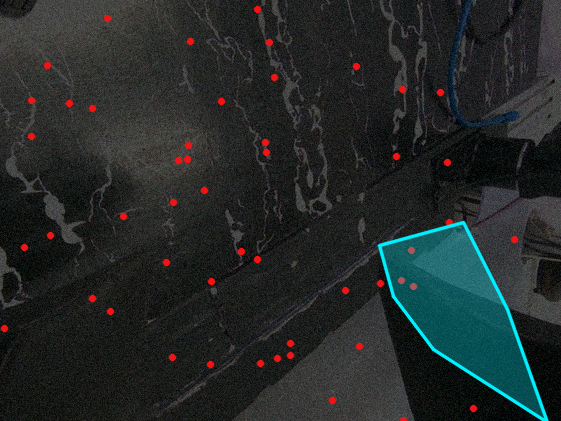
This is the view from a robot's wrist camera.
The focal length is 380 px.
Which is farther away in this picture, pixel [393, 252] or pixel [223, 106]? pixel [393, 252]
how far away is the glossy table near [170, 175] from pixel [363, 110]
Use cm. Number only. 18.8
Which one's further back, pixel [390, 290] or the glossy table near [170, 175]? glossy table near [170, 175]
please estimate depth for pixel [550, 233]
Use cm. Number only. 72.8
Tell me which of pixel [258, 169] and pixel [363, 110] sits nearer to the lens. pixel [258, 169]
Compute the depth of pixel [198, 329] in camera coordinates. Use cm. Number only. 26.6
